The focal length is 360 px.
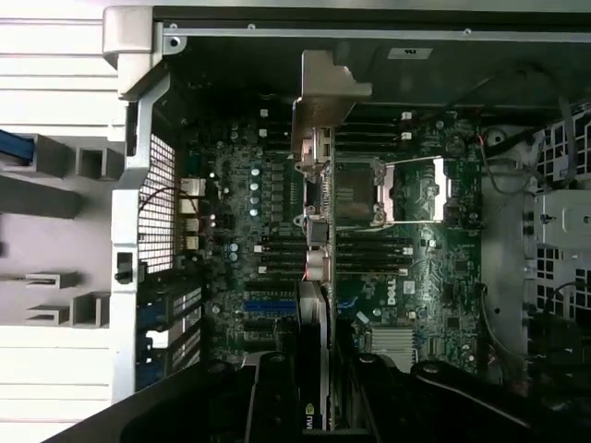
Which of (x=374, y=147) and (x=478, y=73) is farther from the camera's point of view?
(x=374, y=147)

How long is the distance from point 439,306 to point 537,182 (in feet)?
0.55

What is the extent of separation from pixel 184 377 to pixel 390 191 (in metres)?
0.31

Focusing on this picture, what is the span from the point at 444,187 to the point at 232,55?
0.691 ft

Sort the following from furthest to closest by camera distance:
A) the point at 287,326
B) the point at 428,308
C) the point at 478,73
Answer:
1. the point at 428,308
2. the point at 478,73
3. the point at 287,326

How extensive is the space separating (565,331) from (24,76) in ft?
1.97

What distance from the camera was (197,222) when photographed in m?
0.36

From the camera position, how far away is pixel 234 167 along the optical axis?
37.8 centimetres

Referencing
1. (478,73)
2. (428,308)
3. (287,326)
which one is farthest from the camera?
(428,308)

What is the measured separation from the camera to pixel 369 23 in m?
0.23

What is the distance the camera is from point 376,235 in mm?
372

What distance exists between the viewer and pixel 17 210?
1.009 feet

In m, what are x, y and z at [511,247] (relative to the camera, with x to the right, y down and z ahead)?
(0.232, 0.023, 0.387)

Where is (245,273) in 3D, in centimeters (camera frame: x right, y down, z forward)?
(-5.1, 4.9, 37.4)

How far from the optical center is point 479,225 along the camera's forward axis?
362 mm

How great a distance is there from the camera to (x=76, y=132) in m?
0.40

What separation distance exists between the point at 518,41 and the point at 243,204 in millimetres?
263

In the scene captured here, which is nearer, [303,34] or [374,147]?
[303,34]

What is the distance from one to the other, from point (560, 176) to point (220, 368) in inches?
15.07

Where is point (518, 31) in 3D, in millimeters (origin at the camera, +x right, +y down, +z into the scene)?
(144, -125, 231)

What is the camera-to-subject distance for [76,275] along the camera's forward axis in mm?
389

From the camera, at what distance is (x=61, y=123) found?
403 mm

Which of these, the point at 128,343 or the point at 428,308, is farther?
the point at 428,308
